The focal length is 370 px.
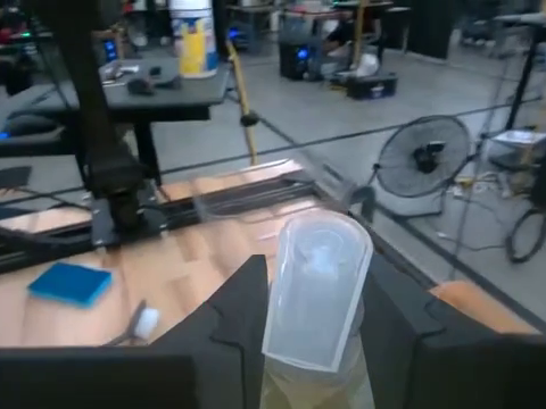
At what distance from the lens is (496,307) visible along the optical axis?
0.422m

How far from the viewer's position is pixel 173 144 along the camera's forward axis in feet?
10.889

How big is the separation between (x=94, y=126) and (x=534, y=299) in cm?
184.7

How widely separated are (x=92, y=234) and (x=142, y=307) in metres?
0.225

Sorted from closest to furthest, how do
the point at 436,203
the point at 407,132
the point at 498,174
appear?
1. the point at 407,132
2. the point at 436,203
3. the point at 498,174

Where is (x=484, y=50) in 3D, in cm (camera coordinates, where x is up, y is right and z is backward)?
(250.1, 342.6, -595.5)

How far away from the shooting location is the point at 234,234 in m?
0.659

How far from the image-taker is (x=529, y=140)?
8.519ft

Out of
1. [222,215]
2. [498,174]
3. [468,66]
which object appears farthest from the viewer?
[468,66]

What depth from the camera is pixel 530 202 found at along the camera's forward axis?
7.303 feet

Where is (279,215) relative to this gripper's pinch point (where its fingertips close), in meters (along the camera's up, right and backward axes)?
(-0.002, 0.002, -0.599)

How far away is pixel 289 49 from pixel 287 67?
0.775 feet

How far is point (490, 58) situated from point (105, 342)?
671.8cm

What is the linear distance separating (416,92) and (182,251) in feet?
14.552

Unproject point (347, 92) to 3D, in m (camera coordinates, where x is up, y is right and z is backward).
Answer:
(1.319, 0.878, -4.349)

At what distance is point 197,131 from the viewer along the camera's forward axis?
11.765 feet

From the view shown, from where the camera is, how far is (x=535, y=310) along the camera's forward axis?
1.551 meters

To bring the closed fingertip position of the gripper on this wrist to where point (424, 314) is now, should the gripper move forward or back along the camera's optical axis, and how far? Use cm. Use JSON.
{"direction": "back", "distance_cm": 4.1}

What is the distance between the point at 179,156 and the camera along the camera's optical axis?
3.090m

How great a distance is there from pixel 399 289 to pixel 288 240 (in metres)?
0.029

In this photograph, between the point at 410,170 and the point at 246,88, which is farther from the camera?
the point at 246,88

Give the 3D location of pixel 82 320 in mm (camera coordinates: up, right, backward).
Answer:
(-159, -260, -499)

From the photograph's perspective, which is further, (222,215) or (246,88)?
(246,88)

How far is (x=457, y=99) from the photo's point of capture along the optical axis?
4.108 metres

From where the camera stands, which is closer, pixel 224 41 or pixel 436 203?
pixel 224 41

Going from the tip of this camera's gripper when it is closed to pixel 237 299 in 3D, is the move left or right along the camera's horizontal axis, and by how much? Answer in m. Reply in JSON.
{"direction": "left", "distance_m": 0.018}

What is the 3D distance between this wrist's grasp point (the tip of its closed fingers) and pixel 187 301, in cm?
45.3
